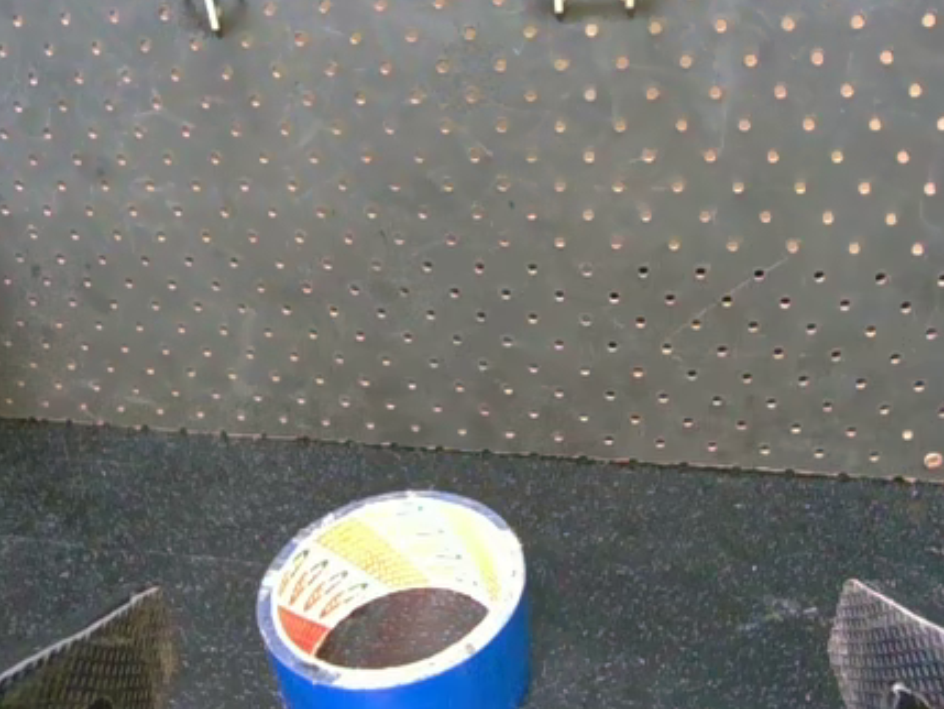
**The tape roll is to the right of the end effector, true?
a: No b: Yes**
a

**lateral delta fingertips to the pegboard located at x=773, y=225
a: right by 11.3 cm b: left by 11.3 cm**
a

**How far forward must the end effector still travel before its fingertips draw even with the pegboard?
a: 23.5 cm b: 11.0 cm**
a

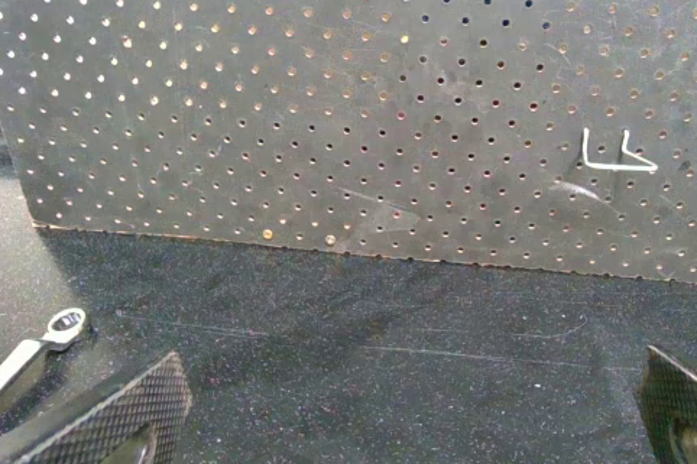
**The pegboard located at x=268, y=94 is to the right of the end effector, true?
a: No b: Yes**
a

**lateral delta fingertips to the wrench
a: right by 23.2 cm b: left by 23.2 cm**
b

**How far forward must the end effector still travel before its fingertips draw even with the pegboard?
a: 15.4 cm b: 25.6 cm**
b

